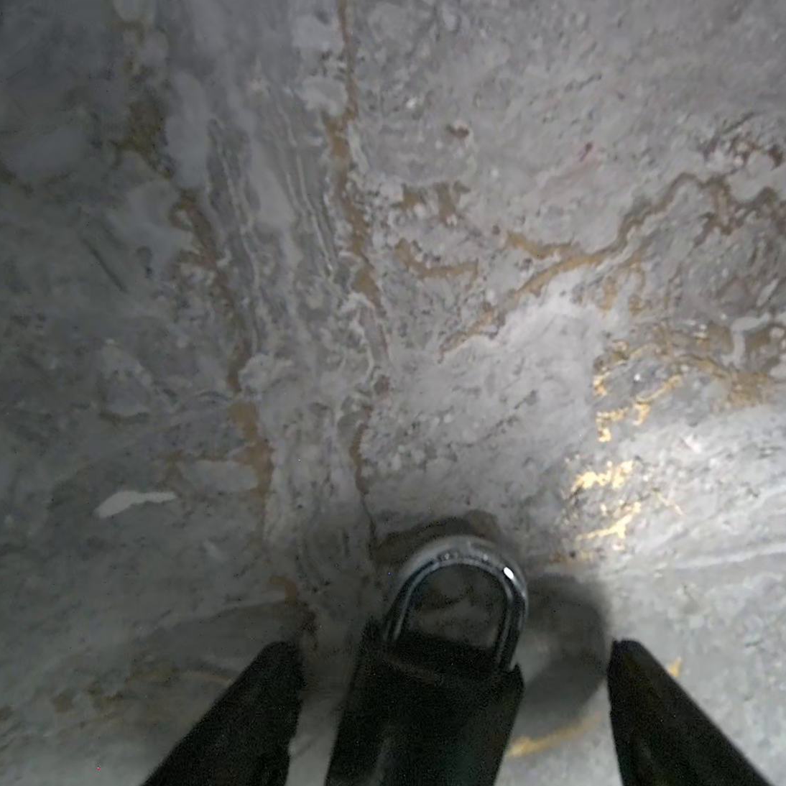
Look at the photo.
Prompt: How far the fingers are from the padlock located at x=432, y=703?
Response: Distance is 0.9cm.

